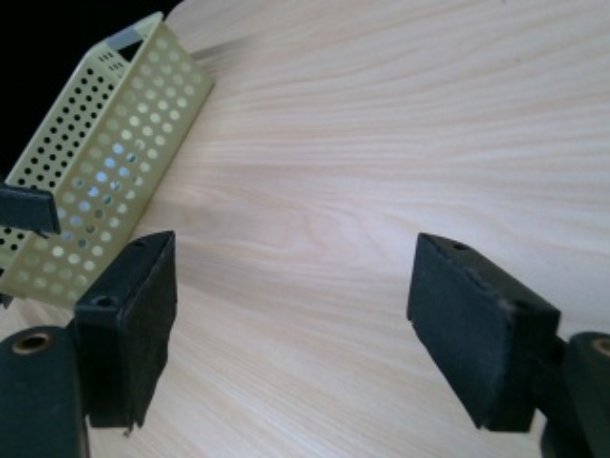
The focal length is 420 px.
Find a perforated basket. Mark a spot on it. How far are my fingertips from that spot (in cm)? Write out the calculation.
Where the fingertips would meet: at (285, 253), depth: about 11.2 cm
Perforated basket: at (103, 145), depth: about 36.6 cm
Ahead = object depth - fingertip depth = 36.6 - 11.2 = 25.4 cm
Right of the fingertips: about -14.0 cm
Down from the fingertips: about -8.0 cm
Distance = sqrt(ahead^2 + right^2 + down^2) = sqrt(25.4^2 + (-14.0)^2 + (-8.0)^2) = 30.1 cm
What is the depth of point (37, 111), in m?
0.778
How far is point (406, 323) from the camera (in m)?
0.184
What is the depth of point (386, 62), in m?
0.272
